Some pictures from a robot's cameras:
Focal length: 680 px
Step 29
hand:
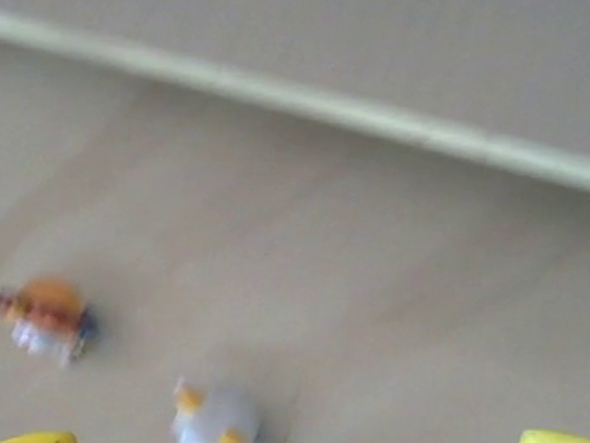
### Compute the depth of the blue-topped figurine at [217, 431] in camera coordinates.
242 millimeters

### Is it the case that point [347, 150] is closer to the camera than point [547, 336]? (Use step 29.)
no

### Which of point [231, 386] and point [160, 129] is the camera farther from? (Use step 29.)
point [160, 129]

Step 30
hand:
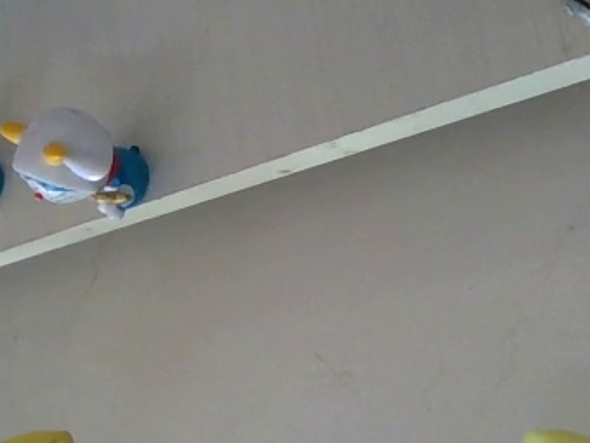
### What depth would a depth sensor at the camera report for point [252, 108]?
207 millimeters

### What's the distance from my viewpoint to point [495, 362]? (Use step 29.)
262 millimeters

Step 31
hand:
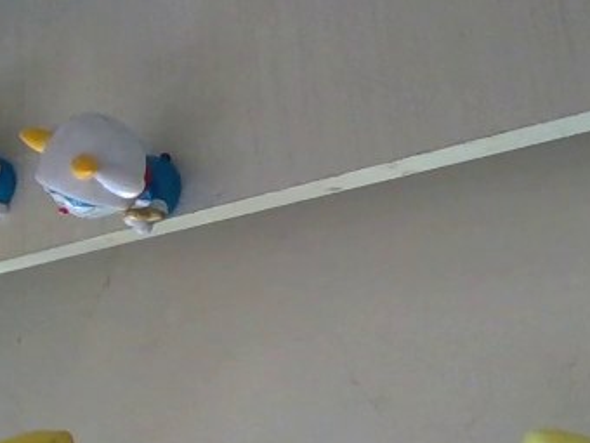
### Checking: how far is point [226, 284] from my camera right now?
275 millimeters

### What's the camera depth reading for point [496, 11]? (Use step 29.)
244 millimeters

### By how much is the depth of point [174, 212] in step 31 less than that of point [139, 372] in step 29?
82 millimeters

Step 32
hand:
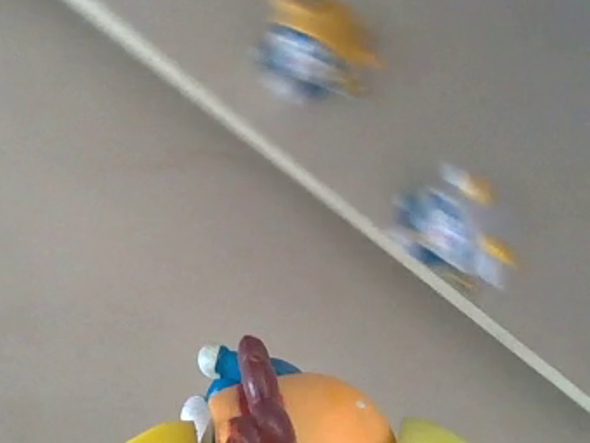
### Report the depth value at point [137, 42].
254 millimeters

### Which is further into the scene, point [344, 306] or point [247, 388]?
point [344, 306]

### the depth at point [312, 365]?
314 millimeters

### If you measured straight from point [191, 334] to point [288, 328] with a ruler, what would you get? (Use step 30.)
49 millimeters

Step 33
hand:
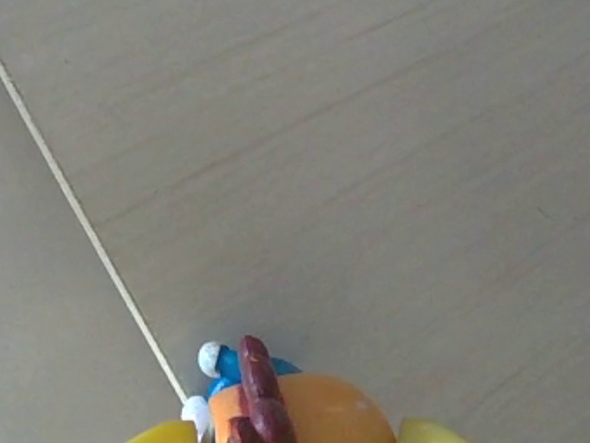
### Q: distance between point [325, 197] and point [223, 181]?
20 millimeters

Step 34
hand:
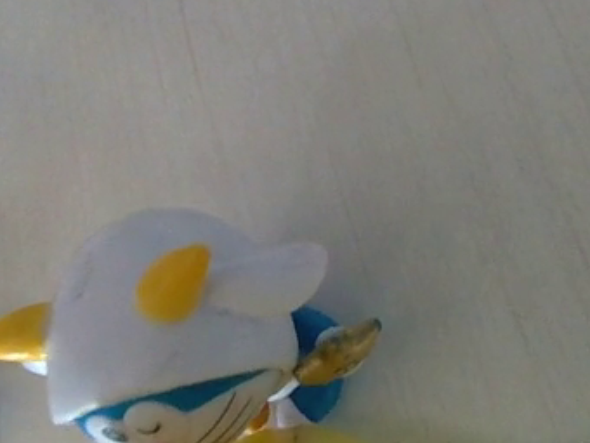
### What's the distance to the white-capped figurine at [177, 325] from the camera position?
74 millimeters

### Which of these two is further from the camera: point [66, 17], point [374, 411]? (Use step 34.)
point [66, 17]

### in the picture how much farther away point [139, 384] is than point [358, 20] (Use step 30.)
111 millimeters

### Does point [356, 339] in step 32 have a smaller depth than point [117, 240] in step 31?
no

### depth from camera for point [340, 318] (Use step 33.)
129 millimeters

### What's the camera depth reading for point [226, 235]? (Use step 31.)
278 millimeters

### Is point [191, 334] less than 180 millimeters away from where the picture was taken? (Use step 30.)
no

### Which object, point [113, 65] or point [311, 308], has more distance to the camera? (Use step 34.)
point [113, 65]

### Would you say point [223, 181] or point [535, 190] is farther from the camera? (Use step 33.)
point [535, 190]

